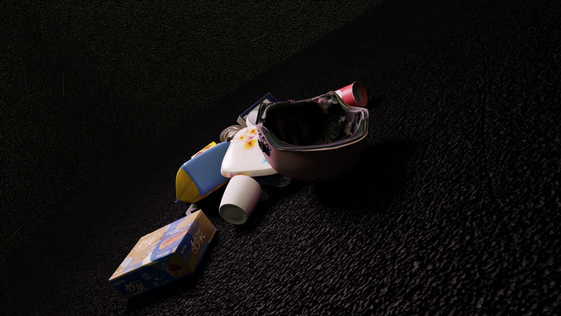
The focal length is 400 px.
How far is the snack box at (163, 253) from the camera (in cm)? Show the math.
Opposite edges: (109, 281), (216, 230)
Actual span ~ 27.1 cm
Span in the image = sqrt((216 - 109)**2 + (281 - 230)**2) = 119 px
Distance = focal length * actual span / span in the image = 400 * 27.1 / 119 = 91.1 cm
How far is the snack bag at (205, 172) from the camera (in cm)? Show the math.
Opposite edges: (228, 142), (176, 202)
Actual span ~ 22.7 cm
Span in the image = sqrt((228 - 176)**2 + (202 - 142)**2) = 79 px
Distance = focal length * actual span / span in the image = 400 * 22.7 / 79 = 114.9 cm
